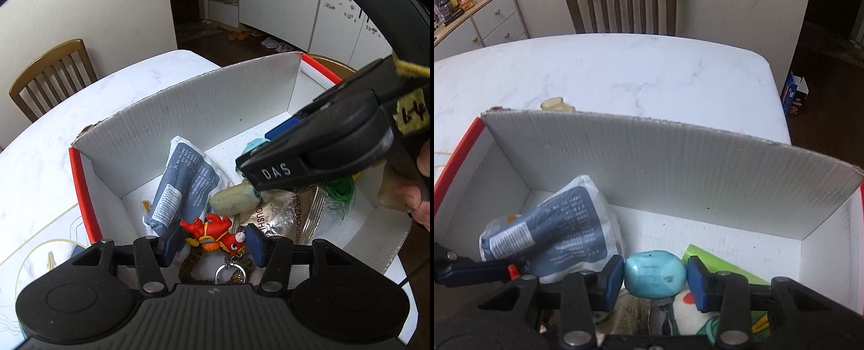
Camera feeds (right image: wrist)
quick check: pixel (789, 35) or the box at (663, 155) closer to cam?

The box at (663, 155)

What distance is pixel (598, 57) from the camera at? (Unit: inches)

15.6 in

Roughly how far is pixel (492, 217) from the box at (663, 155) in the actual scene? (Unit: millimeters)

160 mm

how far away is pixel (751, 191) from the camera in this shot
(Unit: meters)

0.175 m

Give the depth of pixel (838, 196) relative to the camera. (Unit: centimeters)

14.6 cm

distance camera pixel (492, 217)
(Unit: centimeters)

20.5 cm

